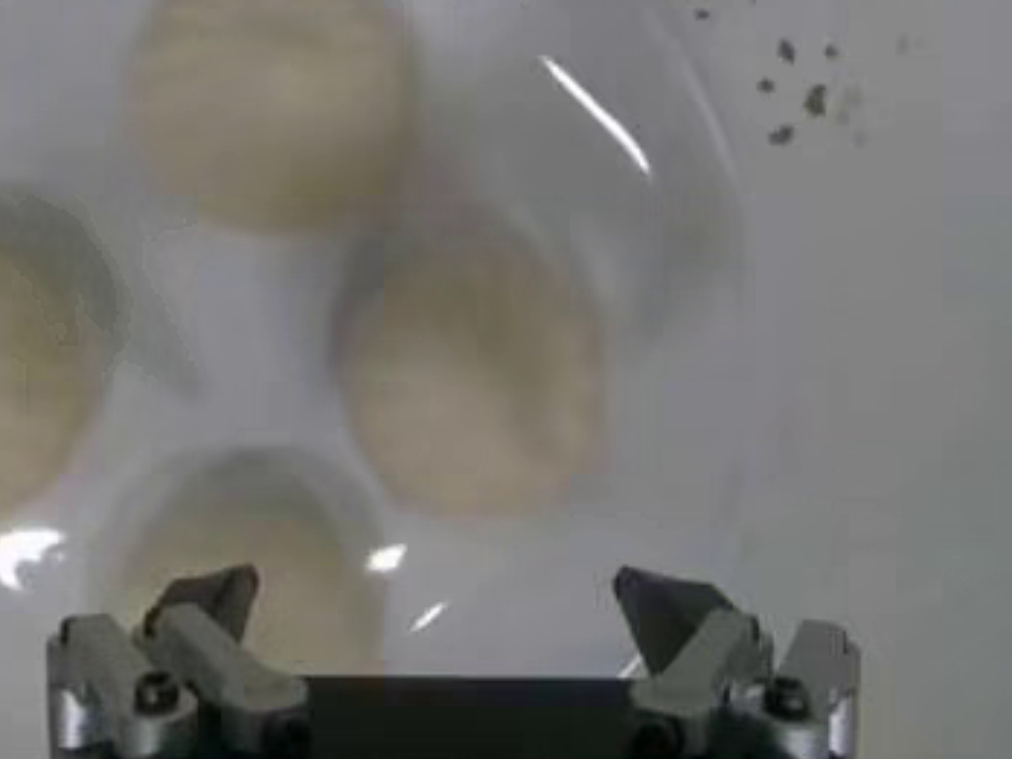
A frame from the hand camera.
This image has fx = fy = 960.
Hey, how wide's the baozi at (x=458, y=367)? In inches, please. 3.4
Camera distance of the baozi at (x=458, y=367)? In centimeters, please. 30.6
